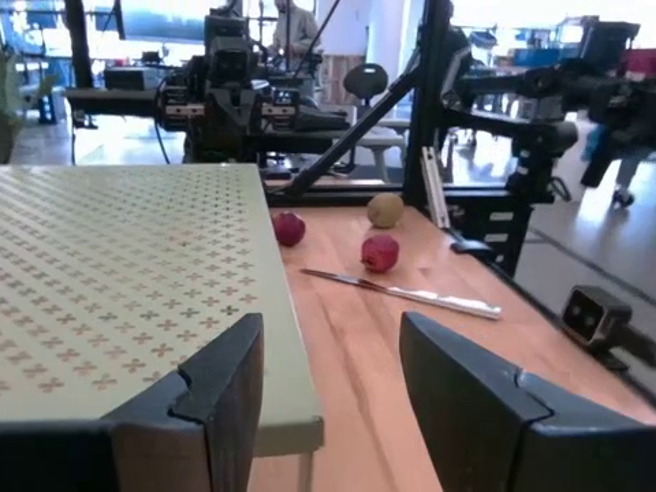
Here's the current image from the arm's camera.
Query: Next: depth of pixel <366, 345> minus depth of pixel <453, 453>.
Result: Around 34.1 centimetres, I think.
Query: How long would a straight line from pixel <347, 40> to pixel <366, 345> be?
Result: Roughly 479.4 centimetres in a straight line.
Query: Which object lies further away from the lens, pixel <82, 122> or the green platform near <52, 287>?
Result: Pixel <82, 122> sits farther back.
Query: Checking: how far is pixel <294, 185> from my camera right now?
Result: 78.5 centimetres.
